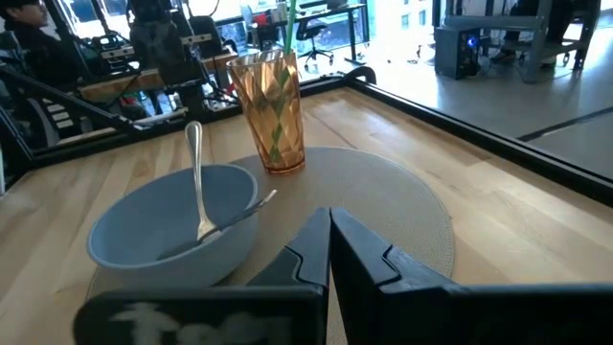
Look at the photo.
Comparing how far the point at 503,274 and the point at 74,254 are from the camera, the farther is the point at 74,254.
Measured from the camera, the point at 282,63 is 36.4 cm away.
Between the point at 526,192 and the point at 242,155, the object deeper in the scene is the point at 242,155.
